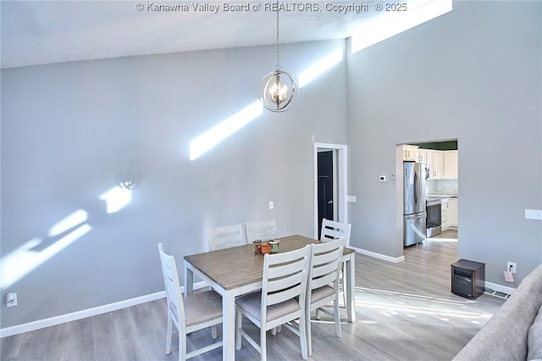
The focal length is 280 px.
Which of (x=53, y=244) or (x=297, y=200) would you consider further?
(x=297, y=200)

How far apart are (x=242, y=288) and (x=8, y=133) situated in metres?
2.72

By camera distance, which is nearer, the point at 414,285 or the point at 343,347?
the point at 343,347

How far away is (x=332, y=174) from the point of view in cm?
562

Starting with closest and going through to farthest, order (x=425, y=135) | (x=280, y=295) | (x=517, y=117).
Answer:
1. (x=280, y=295)
2. (x=517, y=117)
3. (x=425, y=135)

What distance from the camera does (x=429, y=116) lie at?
4.28 meters

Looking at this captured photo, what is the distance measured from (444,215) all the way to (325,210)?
11.2ft

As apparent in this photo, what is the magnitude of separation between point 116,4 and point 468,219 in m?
4.63

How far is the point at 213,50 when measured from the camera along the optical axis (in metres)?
3.88

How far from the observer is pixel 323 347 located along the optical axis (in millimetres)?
2480

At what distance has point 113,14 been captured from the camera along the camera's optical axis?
218cm

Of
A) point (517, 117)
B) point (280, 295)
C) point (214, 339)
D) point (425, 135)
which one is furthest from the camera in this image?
point (425, 135)

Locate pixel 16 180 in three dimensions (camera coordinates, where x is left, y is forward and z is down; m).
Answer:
(2.49, 2.75, 0.00)

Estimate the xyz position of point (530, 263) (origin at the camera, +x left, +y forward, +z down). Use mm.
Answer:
(-3103, 3361, 997)

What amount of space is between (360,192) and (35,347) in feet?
16.1

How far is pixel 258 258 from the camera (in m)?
2.61

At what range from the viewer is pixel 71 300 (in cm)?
302

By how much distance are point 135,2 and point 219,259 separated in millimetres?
2177

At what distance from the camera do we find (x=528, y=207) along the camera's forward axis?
3361mm

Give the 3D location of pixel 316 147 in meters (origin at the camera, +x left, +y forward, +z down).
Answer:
(-0.80, 4.98, -0.59)

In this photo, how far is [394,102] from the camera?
475 cm

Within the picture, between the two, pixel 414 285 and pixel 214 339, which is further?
pixel 414 285

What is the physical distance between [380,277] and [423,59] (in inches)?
132
